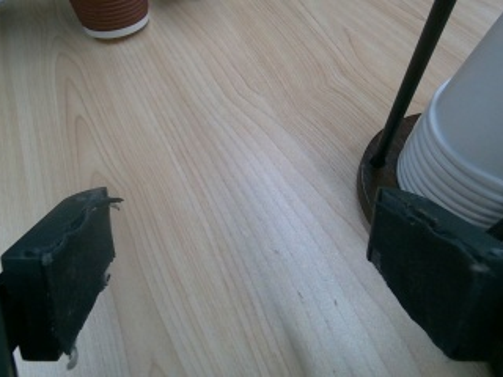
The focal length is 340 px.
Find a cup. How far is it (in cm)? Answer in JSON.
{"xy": [112, 19], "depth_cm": 28.7}
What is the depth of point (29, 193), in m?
0.229
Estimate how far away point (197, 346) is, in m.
0.167
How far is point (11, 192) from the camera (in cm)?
23.2
